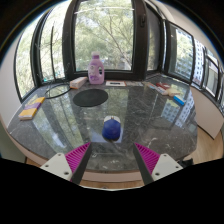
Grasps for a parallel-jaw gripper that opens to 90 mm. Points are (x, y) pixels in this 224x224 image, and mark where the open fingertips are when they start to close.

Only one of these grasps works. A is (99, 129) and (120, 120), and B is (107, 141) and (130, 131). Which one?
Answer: A

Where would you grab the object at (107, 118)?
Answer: [[101, 126], [123, 127]]

